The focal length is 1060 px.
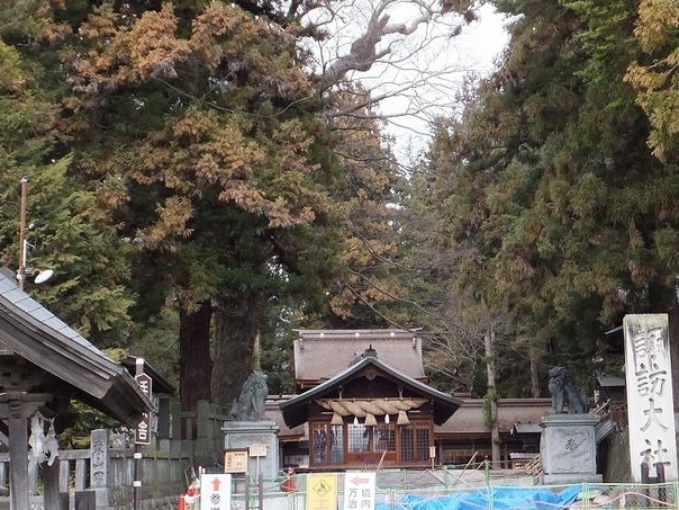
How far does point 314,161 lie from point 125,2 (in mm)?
6253

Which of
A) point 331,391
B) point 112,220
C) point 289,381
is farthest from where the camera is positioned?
point 289,381

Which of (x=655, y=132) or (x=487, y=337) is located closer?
(x=655, y=132)

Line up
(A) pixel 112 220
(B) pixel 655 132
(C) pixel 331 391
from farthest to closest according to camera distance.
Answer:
(C) pixel 331 391
(A) pixel 112 220
(B) pixel 655 132

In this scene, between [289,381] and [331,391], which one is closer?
[331,391]

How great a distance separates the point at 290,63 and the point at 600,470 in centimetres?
1548

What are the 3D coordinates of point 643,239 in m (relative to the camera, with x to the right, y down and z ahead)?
(6.93, -0.35, 23.84)

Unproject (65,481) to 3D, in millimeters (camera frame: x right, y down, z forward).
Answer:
(-3136, 2595, 12519)

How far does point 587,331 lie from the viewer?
2779 centimetres

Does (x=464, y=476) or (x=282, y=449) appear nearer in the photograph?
(x=464, y=476)

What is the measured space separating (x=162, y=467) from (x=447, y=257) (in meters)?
16.5

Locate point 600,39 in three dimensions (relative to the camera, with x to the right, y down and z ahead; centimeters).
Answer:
(542, -446, 2169)

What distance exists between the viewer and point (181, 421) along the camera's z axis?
1159 inches

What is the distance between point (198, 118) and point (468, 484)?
1188cm

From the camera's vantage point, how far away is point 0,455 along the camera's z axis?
18.0m

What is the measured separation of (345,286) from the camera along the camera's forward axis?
110 ft

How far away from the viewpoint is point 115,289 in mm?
22532

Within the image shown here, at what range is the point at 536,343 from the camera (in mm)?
37448

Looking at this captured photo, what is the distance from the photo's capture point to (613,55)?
2194cm

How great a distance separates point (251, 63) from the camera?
26.5m

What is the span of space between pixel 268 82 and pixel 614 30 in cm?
935

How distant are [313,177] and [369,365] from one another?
9.29 meters

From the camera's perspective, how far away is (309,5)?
30.1 m
